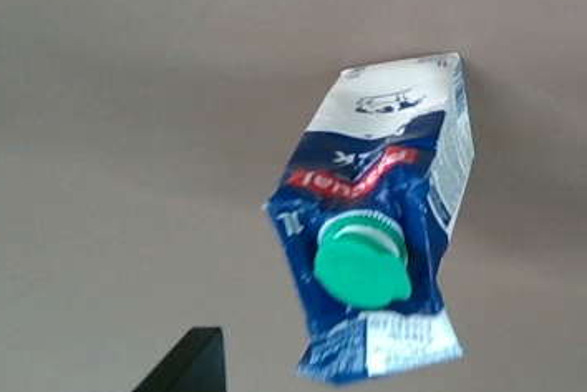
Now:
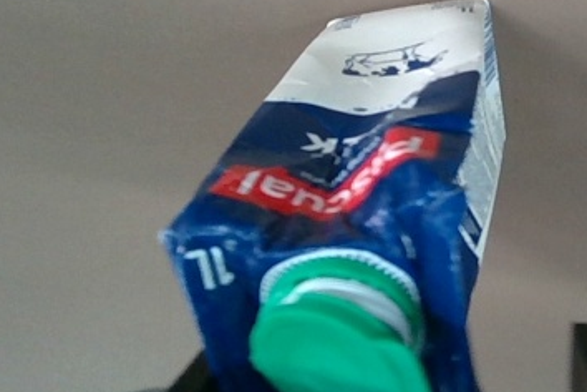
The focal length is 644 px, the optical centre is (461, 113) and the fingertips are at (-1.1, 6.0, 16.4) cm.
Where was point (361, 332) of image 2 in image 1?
[374, 251]
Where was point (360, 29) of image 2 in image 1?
[366, 78]
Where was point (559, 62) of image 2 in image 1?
[514, 99]
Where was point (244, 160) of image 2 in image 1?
[301, 166]
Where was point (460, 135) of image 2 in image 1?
[429, 150]
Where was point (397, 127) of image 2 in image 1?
[392, 146]
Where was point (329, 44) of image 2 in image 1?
[344, 89]
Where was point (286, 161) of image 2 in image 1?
[325, 168]
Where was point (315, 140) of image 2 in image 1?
[341, 155]
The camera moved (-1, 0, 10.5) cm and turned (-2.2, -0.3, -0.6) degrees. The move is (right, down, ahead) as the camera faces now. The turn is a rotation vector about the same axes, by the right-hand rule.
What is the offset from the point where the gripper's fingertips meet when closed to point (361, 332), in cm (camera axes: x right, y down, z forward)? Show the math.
Match in image 1: (374, 251)
Lens distortion: small
With the camera's turn undone = (374, 251) rotated by (2.2, 0.3, 0.6) degrees = (377, 224)
Disparity in y = 224 - 332 = -108 px
Pixels from centre = 224 - 113 = 111 px
Depth = (focal length · move down - pixels from centre · move ahead) / disparity = (644 · 0 - 111 · 10.5) / (-108) = (0 - 1165.5) / (-108) = -1165.5 / (-108) = 10.8 cm
Right of the camera = (x - centre x) · depth / focal length = (361 - 461) · 10.8 / 644 = -1.7 cm
Down from the camera = (y - centre y) · depth / focal length = (332 - 113) · 10.8 / 644 = 3.7 cm
From the fingertips = (right, down, depth) - fingertips = (-1.7, 3.7, 10.8) - (-1.1, 6.0, 16.4) = (-0.6, -2.3, -5.6) cm
If I closed now, would that point be between the fingertips? no
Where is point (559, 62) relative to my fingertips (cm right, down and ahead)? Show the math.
Match in image 1: (514, 99)
Lens distortion: small
With the camera's turn undone = (514, 99) rotated by (2.2, 0.3, 0.6) degrees = (518, 75)
Disparity in x = 518 - 559 = -41 px
Pixels from centre = 518 - 461 = 57 px
Depth = (focal length · move right - pixels from centre · move ahead) / disparity = (644 · (-1) - 57 · 10.5) / (-41) = (-644 - 598.5) / (-41) = -1242.5 / (-41) = 30.3 cm
Right of the camera = (x - centre x) · depth / focal length = (559 - 461) · 30.3 / 644 = 4.6 cm
Down from the camera = (y - centre y) · depth / focal length = (62 - 113) · 30.3 / 644 = -2.4 cm
From the fingertips = (right, down, depth) - fingertips = (4.6, -2.4, 30.3) - (-1.1, 6.0, 16.4) = (5.7, -8.4, 13.9) cm
If I closed now, would that point be between the fingertips? no
